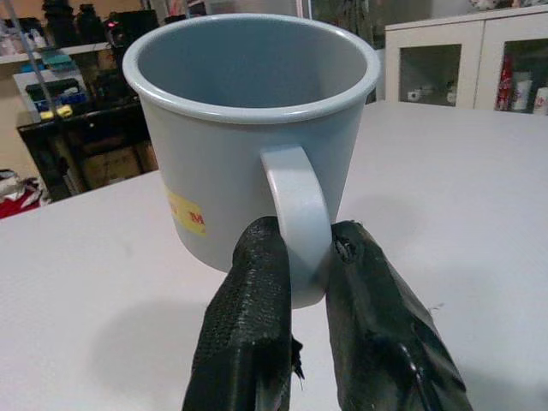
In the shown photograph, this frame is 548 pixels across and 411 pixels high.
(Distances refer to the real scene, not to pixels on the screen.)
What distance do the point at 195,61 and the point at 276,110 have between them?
0.221 ft

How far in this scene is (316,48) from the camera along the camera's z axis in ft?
0.440

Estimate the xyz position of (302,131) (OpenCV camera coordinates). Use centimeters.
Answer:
(0.7, -1.9, 9.1)

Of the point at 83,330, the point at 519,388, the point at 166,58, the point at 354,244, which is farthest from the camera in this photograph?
the point at 83,330

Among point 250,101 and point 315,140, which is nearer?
point 315,140

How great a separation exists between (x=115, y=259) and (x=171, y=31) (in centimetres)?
32.0

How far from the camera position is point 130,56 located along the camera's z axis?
0.105m

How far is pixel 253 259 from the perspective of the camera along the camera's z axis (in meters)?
0.073

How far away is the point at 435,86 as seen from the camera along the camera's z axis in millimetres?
1148

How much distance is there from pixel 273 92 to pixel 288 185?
8.2 centimetres

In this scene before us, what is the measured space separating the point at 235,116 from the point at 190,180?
0.033 metres

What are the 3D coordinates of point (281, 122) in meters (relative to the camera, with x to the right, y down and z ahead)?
(0.001, -0.020, 0.086)

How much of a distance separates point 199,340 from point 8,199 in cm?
164.4

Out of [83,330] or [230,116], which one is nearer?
[230,116]

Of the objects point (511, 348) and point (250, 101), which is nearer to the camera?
point (250, 101)

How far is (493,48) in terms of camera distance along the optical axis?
0.931m

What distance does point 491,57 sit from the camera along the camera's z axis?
3.091ft

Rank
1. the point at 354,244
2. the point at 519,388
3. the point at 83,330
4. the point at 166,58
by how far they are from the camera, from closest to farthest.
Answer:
the point at 354,244
the point at 166,58
the point at 519,388
the point at 83,330

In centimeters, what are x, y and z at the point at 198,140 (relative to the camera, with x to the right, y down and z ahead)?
(-2.1, -1.7, 9.4)

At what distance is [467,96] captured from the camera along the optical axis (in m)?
1.027

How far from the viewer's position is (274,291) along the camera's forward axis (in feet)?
0.215

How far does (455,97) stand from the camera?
1101 millimetres

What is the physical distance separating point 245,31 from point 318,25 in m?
0.028
